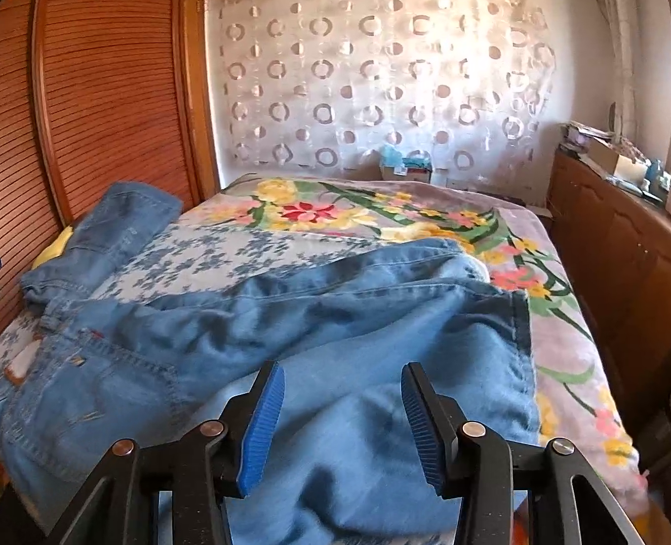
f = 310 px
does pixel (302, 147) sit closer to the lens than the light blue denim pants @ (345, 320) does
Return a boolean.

false

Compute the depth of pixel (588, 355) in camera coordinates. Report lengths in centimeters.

59 centimeters

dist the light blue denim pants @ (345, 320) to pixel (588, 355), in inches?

28 inches

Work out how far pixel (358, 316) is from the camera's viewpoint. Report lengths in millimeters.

267 millimeters

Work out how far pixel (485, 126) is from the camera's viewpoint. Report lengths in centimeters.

178 centimeters

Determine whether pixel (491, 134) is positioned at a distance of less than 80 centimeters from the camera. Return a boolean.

false

